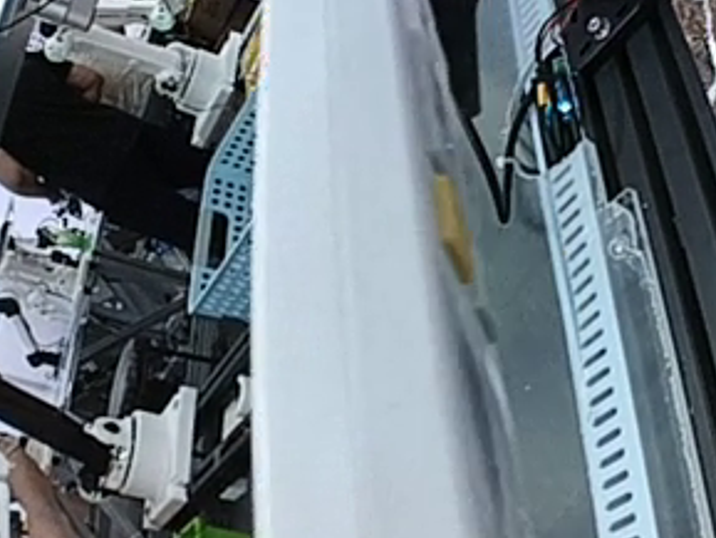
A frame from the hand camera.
Question: What's the range from the camera to the remote at (355, 397)? Measure in centimetres.
Answer: 7.3 cm.

Question: Distance of the surface at (241, 194) from the lens? Measure in centimetres.
Answer: 98.0 cm.

Question: Would the surface at (387, 224) be more than 5.2 cm from the camera in this shot? Return a boolean.
Answer: True

Question: What distance separates the surface at (407, 11) from the camera? Measure in centimetres.
Answer: 11.0 cm.

